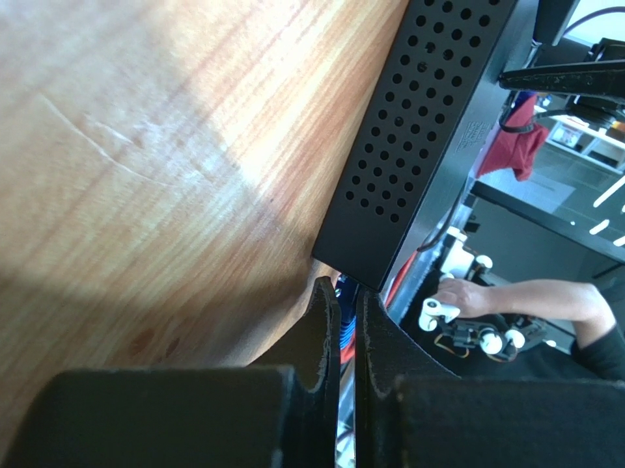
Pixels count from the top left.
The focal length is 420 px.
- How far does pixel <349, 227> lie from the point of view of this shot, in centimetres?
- It's 12.6 centimetres away.
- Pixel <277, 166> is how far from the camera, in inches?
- I'd estimate 3.4 inches.
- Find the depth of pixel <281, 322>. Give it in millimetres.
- Maybe 144 millimetres.
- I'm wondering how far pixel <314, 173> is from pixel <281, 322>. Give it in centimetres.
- 6.0 centimetres or so.
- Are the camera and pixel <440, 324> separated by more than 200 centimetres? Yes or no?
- no
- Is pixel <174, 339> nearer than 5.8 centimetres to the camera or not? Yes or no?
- no
